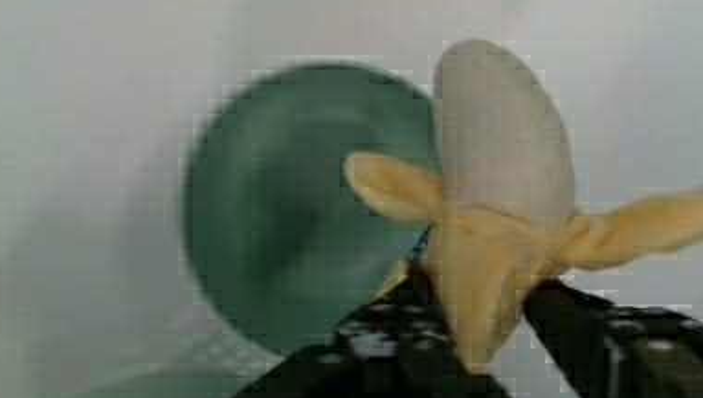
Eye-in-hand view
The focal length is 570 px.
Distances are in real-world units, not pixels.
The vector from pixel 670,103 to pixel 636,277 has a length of 0.093 m.
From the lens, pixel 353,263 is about 0.292 m away.
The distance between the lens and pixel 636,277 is 0.300 m.
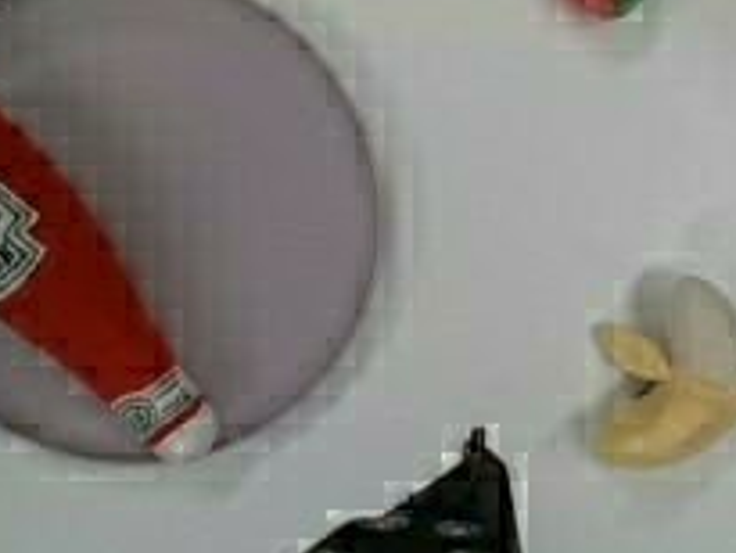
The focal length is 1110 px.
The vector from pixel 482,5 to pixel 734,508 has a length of 0.290 m.
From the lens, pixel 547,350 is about 0.564 m away.
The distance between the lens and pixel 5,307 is 0.523 m.
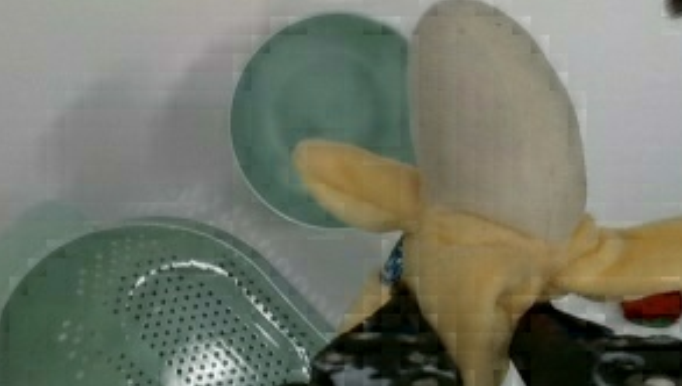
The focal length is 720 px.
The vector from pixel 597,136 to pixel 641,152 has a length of 0.029 m.
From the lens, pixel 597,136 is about 0.448 m away.
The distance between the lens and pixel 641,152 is 0.448 m.
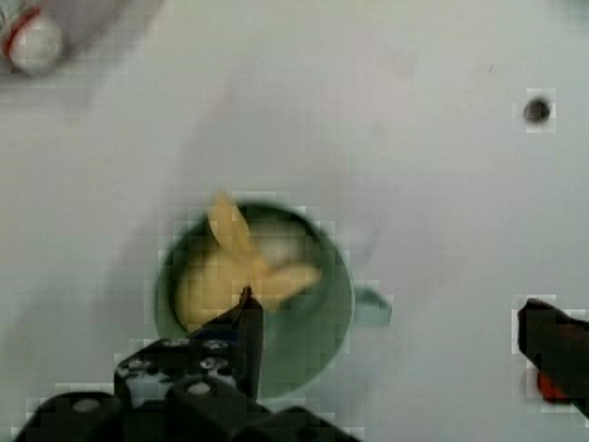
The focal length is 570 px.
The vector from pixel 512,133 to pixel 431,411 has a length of 0.196 m.
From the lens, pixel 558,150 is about 0.390 m away.
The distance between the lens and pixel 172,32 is 0.405 m.
